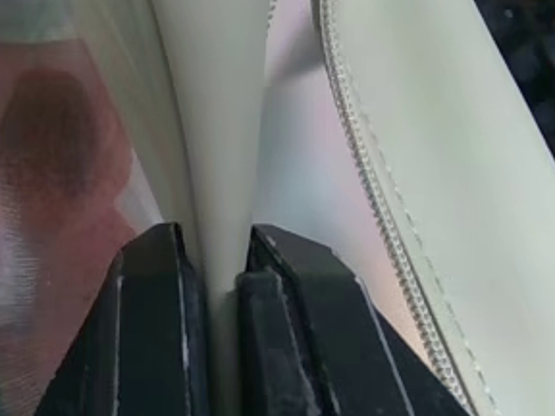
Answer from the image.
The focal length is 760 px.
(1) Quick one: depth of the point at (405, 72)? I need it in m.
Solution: 0.12
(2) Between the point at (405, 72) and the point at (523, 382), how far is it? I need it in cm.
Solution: 5
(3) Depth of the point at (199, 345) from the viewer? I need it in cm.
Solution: 7
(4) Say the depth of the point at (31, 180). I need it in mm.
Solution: 128
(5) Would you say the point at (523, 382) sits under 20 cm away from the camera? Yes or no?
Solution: Yes.
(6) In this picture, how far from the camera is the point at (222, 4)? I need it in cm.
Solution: 9
